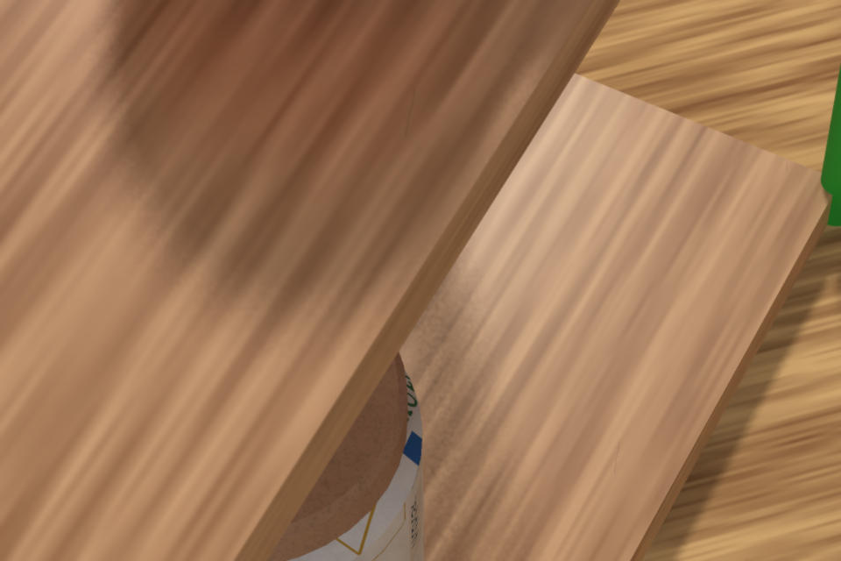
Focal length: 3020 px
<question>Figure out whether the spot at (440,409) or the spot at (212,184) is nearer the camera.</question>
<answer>Comparing how far the spot at (212,184) and the spot at (440,409) are from the camera, the nearer is the spot at (212,184).</answer>
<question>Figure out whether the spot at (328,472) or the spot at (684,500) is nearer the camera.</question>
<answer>Comparing how far the spot at (684,500) and the spot at (328,472) are from the camera, the nearer is the spot at (328,472).</answer>
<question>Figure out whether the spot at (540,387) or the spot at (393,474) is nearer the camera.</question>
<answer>Comparing how far the spot at (393,474) and the spot at (540,387) are from the camera, the nearer is the spot at (393,474).</answer>
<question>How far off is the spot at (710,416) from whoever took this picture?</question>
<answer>The photo places the spot at (710,416) at a depth of 87.5 centimeters.</answer>
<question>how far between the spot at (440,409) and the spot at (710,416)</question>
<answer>The vector from the spot at (440,409) to the spot at (710,416) has a length of 7.9 centimeters.</answer>
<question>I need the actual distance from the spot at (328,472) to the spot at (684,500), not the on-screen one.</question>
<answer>The distance separating the spot at (328,472) and the spot at (684,500) is roughly 20.7 centimeters.</answer>
